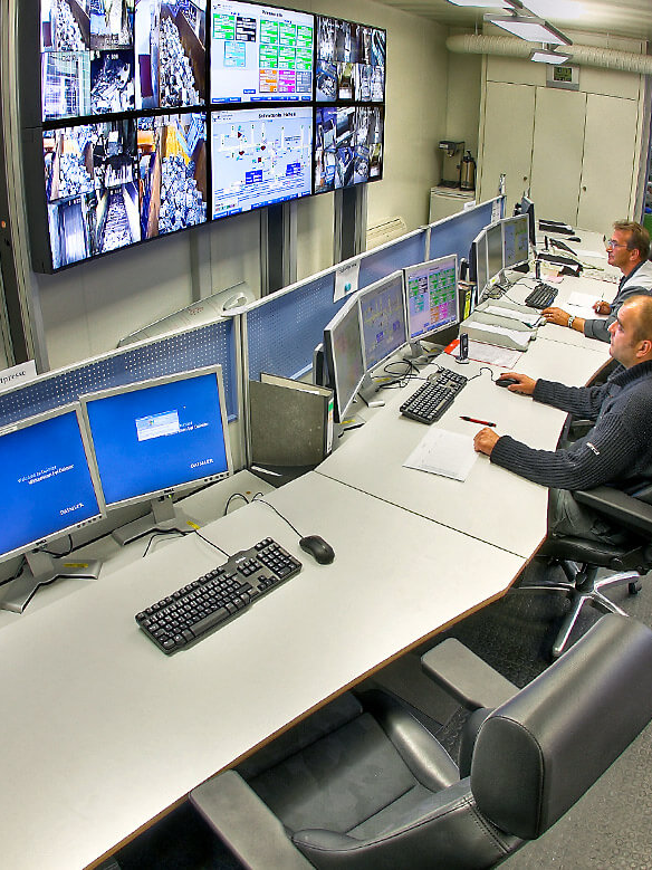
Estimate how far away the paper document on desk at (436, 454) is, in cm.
286.5
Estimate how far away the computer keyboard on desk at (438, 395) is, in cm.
331.8
